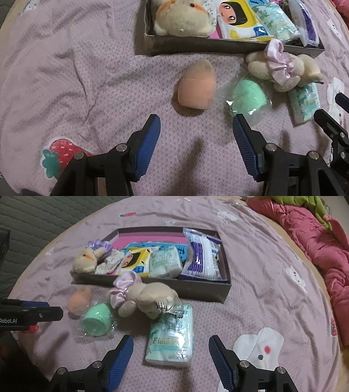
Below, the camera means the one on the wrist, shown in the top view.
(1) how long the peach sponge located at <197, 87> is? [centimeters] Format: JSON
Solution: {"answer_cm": 5.4}
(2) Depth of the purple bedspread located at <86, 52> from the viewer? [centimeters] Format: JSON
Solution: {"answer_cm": 14.6}
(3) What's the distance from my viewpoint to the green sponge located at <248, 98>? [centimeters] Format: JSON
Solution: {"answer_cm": 15.4}
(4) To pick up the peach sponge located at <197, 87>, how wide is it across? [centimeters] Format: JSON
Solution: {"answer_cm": 3.7}
